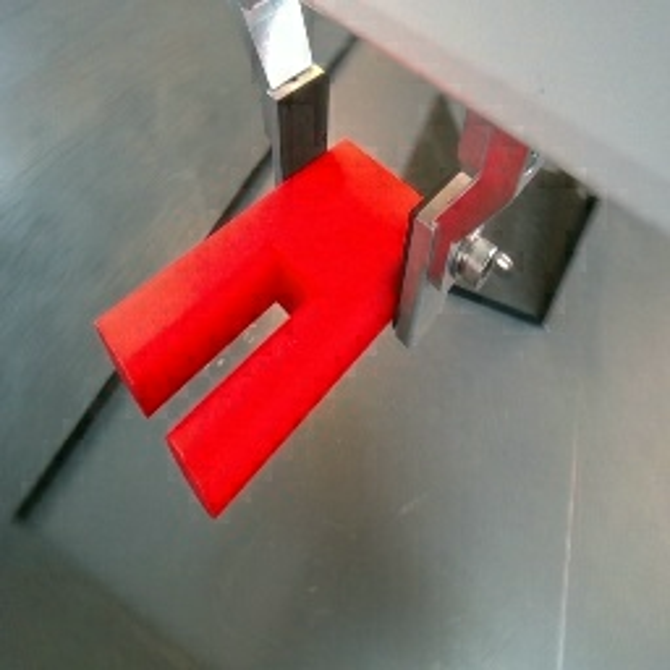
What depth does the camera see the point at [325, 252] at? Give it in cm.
13.8
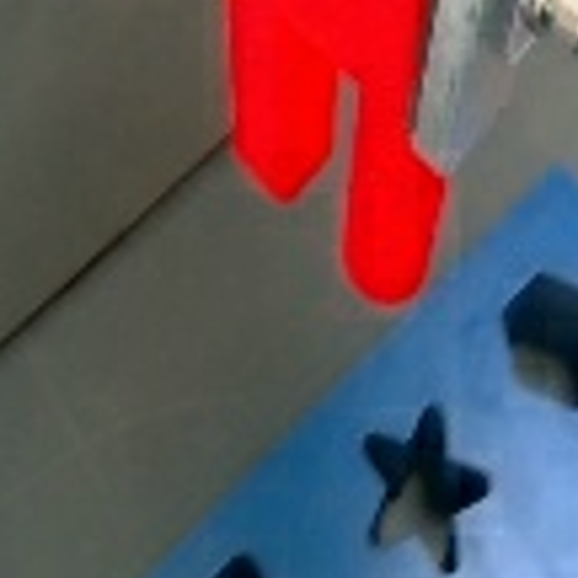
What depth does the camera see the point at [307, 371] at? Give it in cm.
37.9
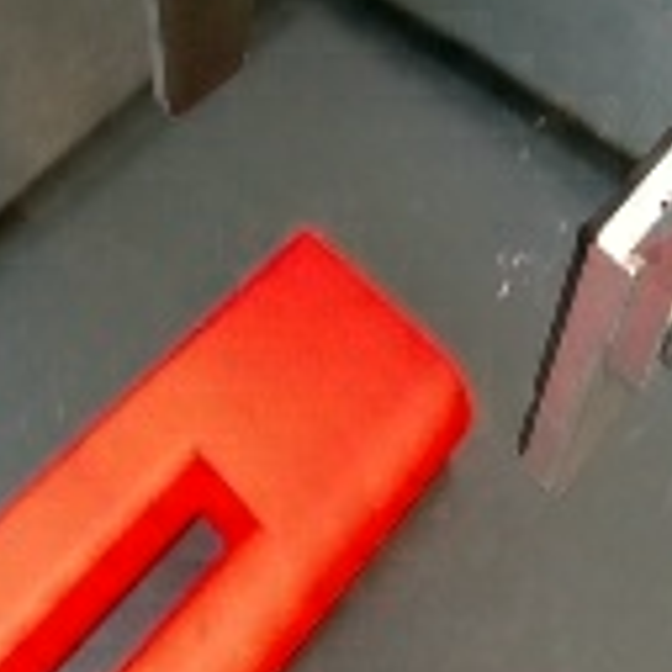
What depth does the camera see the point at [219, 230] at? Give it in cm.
22.3
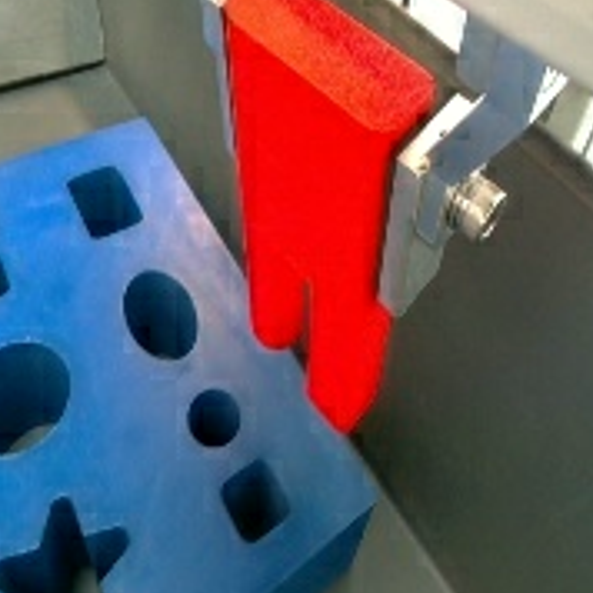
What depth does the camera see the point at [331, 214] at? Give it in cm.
12.9
